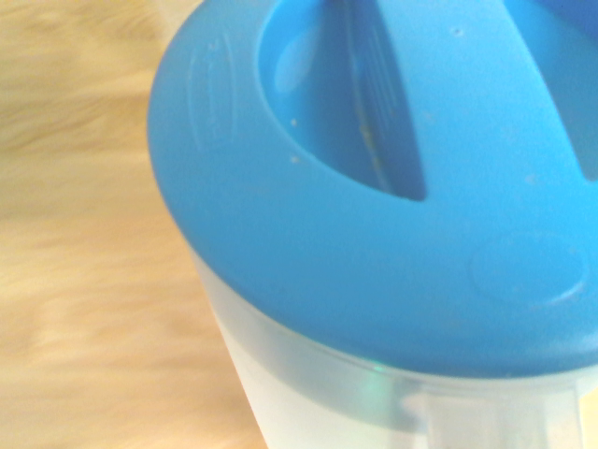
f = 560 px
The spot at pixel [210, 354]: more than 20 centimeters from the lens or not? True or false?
True
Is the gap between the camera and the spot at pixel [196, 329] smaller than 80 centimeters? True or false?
True
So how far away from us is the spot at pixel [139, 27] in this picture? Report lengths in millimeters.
479
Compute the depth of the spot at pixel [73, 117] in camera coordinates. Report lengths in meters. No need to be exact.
0.45
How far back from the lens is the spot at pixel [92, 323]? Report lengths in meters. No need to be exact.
0.38
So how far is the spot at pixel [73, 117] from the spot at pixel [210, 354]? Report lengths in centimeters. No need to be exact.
22
